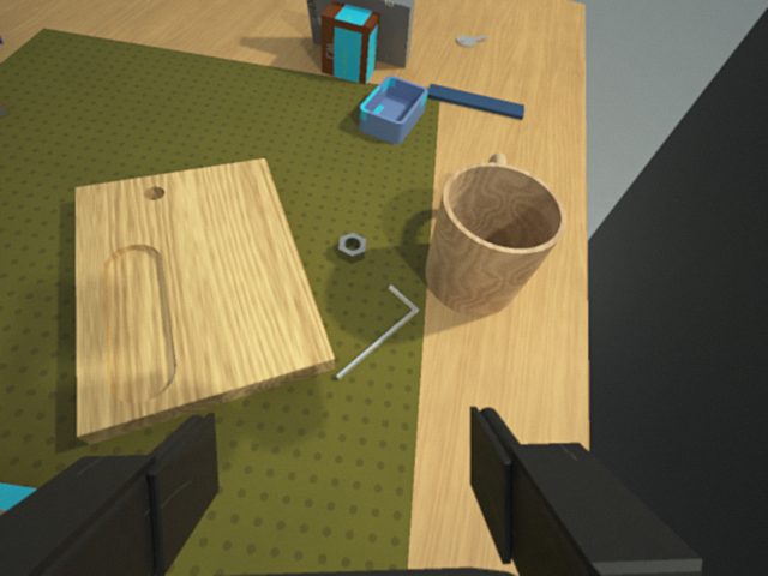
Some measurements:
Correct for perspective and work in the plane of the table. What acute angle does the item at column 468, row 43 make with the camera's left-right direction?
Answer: about 31 degrees
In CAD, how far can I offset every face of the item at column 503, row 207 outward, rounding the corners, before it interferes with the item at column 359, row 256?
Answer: about 46 mm
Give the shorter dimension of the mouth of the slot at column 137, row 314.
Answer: about 35 mm
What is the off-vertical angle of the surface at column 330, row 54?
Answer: about 0 degrees
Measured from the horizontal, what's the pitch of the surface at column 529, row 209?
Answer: about 88 degrees
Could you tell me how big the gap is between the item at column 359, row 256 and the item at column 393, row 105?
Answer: about 128 mm
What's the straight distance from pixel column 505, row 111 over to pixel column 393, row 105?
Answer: about 119 mm
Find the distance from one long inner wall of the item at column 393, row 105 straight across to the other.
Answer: about 38 mm
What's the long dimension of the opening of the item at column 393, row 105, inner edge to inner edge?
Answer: about 63 mm
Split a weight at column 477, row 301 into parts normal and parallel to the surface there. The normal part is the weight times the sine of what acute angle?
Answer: about 3 degrees
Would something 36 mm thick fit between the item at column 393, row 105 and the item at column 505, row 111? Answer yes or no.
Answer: no
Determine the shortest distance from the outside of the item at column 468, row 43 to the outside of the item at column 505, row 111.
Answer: about 104 mm
